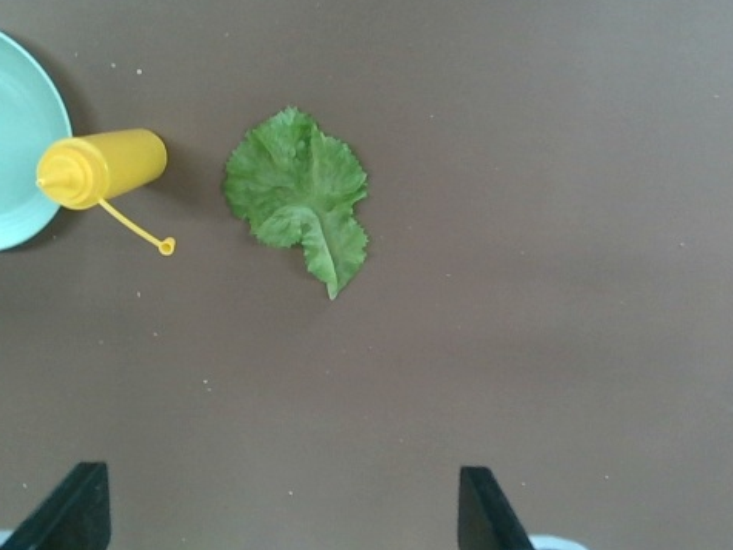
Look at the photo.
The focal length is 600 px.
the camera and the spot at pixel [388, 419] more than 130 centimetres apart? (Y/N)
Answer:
N.
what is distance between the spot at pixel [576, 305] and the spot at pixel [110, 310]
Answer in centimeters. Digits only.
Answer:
44.3
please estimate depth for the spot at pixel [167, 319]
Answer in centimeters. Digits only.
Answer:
56.2
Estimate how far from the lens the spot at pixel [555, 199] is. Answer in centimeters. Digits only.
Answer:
54.0
